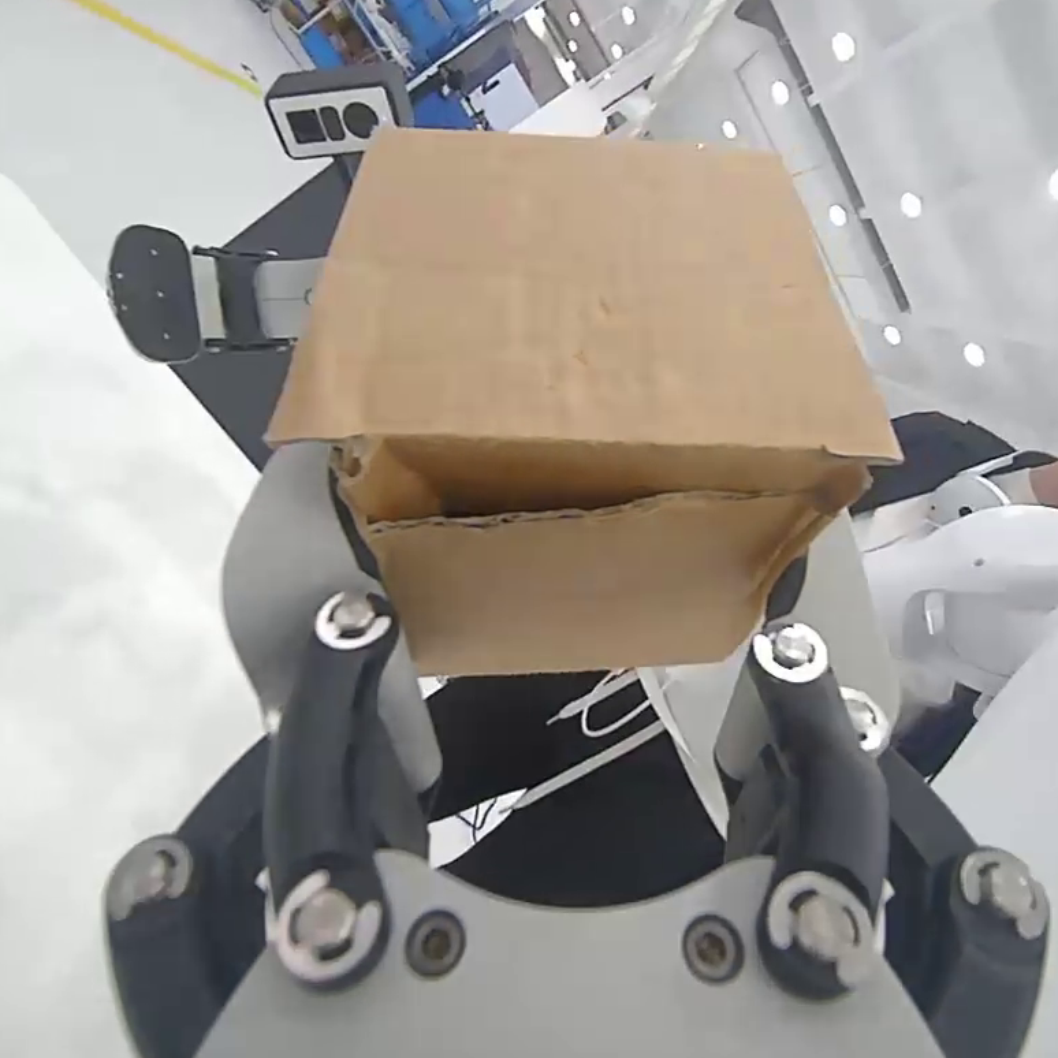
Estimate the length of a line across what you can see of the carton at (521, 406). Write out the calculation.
Actual size ≈ 8.8 cm
Edge pixels: (281, 396), (890, 422)
Apparent size = √((890 - 281)² + (422 - 396)²) = 610 px
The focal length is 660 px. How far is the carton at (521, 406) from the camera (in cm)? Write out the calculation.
Distance = focal length × actual size / apparent size = 660 × 8.8 / 610 = 9.5 cm
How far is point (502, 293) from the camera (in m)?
0.105
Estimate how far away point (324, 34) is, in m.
5.890
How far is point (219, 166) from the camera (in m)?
2.691
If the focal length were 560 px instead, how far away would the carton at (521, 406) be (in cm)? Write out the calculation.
Distance = focal length × actual size / apparent size = 560 × 8.8 / 610 = 8.1 cm
